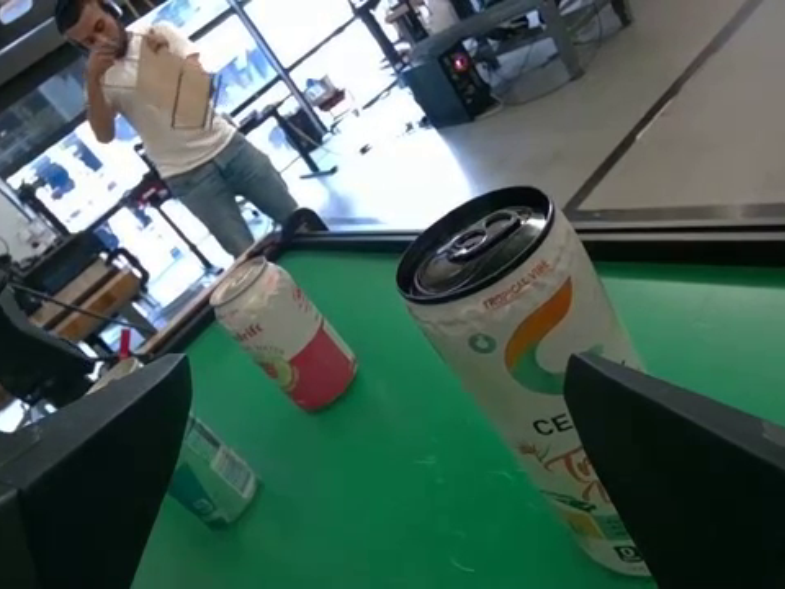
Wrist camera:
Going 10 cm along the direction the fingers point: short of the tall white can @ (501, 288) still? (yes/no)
no
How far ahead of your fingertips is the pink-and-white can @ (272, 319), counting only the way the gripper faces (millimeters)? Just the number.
268
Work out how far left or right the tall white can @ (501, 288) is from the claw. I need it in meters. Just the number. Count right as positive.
0.036
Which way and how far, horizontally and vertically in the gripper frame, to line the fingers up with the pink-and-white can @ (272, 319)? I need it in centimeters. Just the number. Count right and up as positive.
(-6.3, -10.0)
